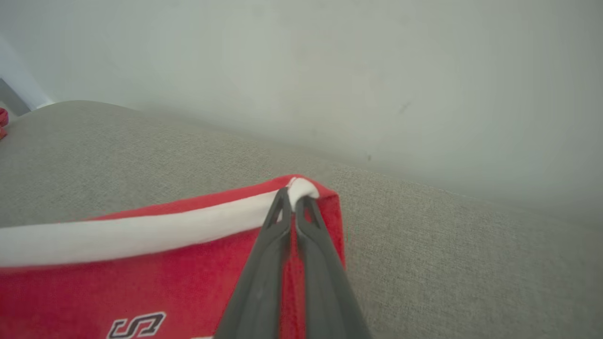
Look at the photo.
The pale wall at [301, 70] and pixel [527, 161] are 30 cm apart.
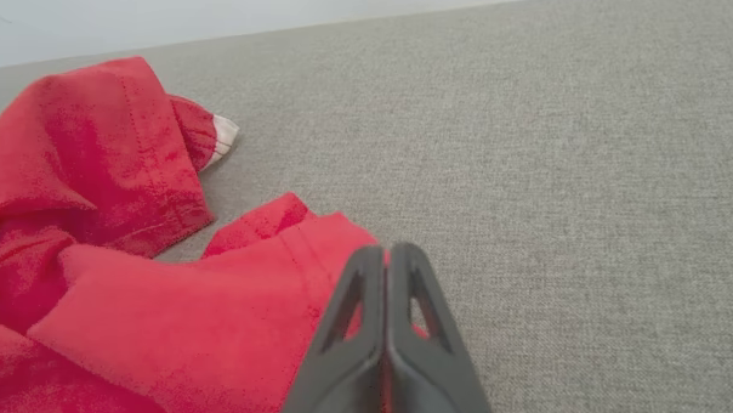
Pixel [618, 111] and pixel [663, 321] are 11 cm apart.
